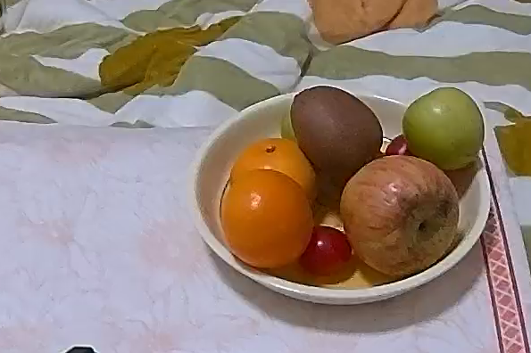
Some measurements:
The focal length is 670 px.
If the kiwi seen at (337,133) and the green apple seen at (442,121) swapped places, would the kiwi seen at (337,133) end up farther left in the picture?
no
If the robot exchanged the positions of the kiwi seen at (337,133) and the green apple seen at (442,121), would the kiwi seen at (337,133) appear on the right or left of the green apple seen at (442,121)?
right
